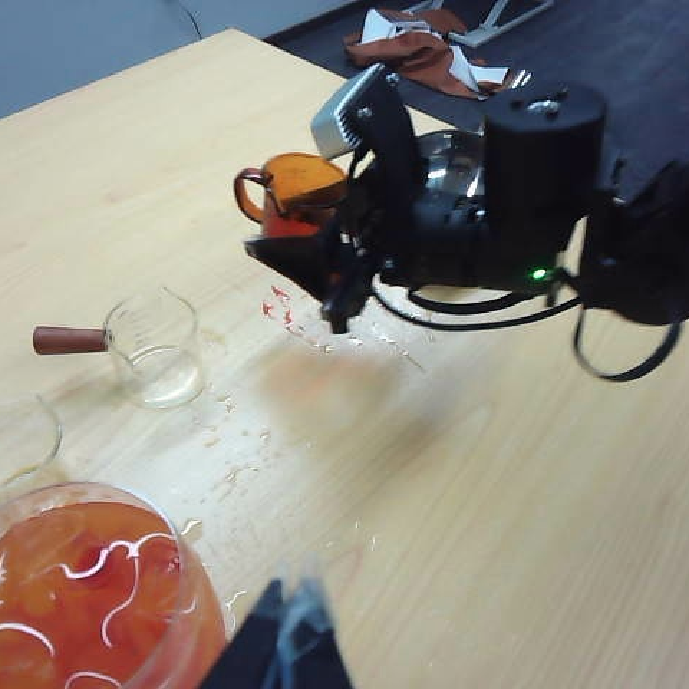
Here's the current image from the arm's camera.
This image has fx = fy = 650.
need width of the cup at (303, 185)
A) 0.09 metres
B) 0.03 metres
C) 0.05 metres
C
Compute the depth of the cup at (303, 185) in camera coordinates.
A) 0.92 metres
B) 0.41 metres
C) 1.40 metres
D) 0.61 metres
B
